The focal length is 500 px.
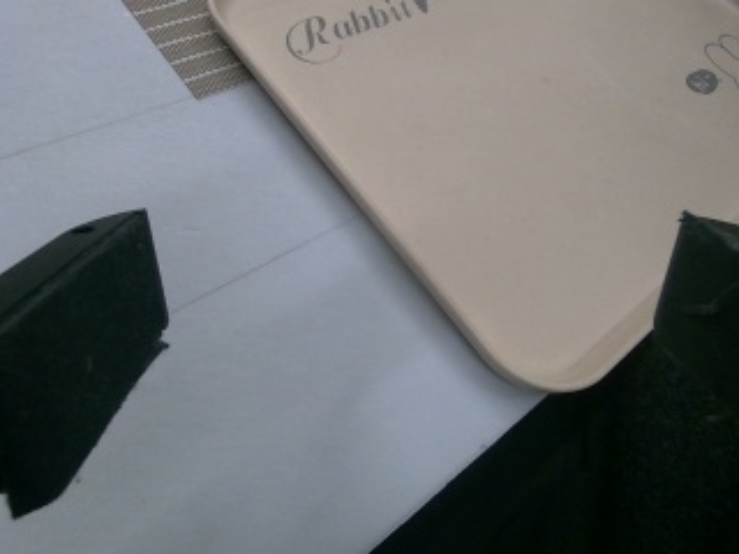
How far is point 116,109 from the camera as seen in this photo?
0.718ft

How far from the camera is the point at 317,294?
0.197 m

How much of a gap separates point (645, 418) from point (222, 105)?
0.804 ft

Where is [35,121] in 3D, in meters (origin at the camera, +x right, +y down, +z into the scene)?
(-0.137, -0.064, 0.207)

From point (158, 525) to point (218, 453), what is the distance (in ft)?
0.084

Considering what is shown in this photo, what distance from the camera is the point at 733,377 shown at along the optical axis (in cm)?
6.9

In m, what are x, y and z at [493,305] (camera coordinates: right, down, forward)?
(0.052, 0.012, 0.209)

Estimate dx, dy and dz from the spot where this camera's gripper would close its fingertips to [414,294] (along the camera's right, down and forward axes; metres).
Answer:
(0.012, 0.012, 0.099)

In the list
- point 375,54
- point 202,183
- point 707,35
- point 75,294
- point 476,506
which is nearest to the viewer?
point 75,294

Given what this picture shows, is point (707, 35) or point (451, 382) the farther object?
point (707, 35)

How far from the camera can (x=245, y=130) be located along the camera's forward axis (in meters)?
0.229

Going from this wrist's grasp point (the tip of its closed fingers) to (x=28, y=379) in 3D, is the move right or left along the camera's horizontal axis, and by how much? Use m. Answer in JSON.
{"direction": "left", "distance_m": 0.047}

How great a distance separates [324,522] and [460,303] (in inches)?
3.82

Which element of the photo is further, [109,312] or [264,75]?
[264,75]

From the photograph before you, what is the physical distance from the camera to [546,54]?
298mm

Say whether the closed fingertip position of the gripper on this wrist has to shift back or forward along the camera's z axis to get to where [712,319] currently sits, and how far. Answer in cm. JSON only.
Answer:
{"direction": "back", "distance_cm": 3.6}

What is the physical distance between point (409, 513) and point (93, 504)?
9.7 cm

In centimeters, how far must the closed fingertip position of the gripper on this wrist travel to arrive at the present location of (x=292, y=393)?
8.9

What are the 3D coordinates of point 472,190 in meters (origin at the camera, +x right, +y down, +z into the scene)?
(0.049, -0.041, 0.236)

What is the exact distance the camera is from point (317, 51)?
0.848 ft

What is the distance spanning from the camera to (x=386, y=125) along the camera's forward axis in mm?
244

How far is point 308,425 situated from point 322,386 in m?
0.015

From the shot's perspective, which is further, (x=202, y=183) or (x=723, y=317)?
(x=202, y=183)

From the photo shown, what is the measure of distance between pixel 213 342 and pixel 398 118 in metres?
0.142

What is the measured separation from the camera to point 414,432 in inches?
7.05

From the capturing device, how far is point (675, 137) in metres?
0.288

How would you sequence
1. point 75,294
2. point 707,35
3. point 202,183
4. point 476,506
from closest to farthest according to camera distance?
point 75,294 < point 476,506 < point 202,183 < point 707,35
